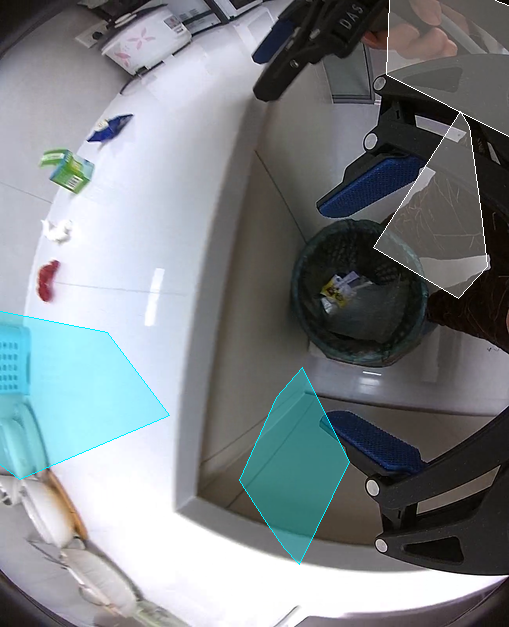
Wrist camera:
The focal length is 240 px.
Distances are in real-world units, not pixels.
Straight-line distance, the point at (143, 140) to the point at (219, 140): 0.16m.
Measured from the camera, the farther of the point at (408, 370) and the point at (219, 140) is the point at (408, 370).
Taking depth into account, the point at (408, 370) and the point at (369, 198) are 0.92m apart.
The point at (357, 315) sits 0.59m from the camera.
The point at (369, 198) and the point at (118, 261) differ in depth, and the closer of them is the point at (369, 198).
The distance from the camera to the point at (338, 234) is 0.46m.
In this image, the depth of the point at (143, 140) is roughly 0.25m.
